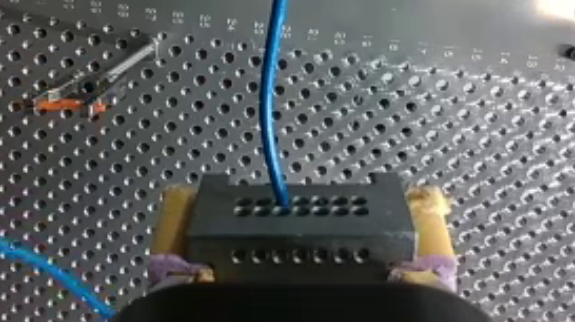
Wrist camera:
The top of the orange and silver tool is 16.4 cm above the table.
